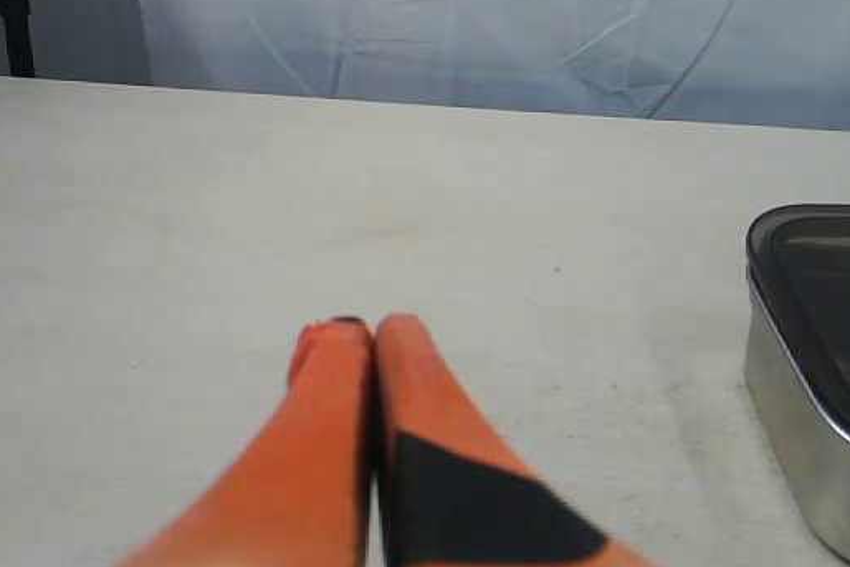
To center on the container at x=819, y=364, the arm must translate right.
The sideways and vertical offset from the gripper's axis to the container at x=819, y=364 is 7in right and 4in down.
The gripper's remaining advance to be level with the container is 7in.
